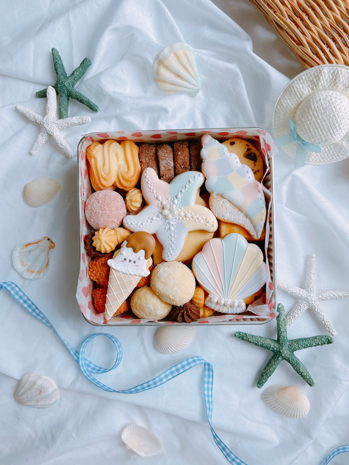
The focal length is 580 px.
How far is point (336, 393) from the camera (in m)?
0.49
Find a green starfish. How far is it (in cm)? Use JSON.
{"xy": [284, 349], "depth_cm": 47.5}
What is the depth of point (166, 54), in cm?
48.3
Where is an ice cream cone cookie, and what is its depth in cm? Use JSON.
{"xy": [128, 269], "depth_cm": 43.4}
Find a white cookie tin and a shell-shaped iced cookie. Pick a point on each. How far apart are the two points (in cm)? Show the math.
White cookie tin: at (167, 137), depth ≈ 45.5 cm
Shell-shaped iced cookie: at (233, 182), depth ≈ 43.9 cm
Gap in the image plane ≈ 6.2 cm
Depth gap = 45.5 - 43.9 = 1.6 cm
Distance = √(gap in the image plane² + depth gap²) = √(6.2² + 1.6²) = 6.4 cm
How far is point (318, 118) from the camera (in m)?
0.44
